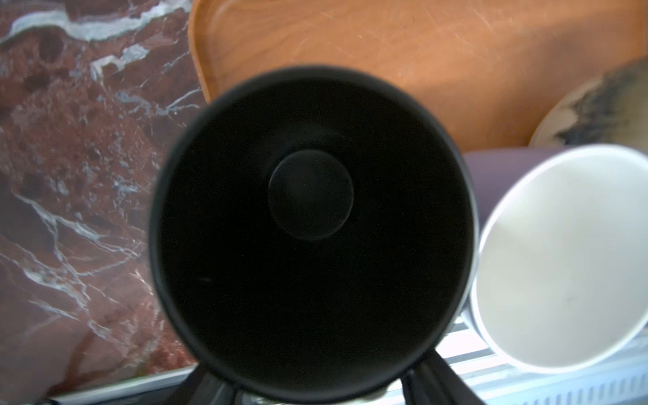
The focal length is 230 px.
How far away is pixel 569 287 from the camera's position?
11.5cm

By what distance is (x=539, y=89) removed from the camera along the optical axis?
160 mm

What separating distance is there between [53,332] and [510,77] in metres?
0.372

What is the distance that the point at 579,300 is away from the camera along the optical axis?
0.110 meters

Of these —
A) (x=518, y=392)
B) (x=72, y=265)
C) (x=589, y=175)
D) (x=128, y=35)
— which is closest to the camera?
(x=589, y=175)

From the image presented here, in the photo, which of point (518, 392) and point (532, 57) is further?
point (518, 392)

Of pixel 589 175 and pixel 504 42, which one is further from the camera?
pixel 504 42

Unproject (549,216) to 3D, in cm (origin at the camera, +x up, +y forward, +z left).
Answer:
(-0.7, 12.7, -12.7)

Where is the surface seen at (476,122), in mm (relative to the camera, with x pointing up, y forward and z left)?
(53, 161, -109)

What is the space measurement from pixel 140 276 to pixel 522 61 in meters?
0.305

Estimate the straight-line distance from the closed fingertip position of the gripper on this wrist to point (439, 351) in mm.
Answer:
163

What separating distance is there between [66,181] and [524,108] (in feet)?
1.042

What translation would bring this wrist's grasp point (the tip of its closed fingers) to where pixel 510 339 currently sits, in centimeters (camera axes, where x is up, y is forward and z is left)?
(-0.6, 0.7, -8.4)

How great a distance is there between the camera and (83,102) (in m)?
0.143

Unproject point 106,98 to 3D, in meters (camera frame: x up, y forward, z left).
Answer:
(0.061, 0.143, 0.136)

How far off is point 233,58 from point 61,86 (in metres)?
0.107

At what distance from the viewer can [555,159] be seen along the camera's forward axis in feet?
0.255

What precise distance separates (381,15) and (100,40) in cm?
17.3

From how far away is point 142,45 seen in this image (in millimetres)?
140

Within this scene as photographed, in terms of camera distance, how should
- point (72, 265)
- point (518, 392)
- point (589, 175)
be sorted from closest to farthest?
point (589, 175) < point (72, 265) < point (518, 392)

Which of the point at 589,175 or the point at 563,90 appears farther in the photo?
the point at 563,90

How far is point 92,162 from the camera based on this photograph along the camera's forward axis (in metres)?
0.149

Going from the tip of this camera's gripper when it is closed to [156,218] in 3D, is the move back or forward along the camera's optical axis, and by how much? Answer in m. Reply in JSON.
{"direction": "back", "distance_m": 0.038}

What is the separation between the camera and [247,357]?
61 mm

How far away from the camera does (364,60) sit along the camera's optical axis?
0.486ft

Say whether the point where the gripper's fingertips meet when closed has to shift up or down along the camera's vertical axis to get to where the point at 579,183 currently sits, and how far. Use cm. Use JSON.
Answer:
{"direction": "up", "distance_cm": 5.9}

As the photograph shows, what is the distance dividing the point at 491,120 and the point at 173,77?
0.711 ft
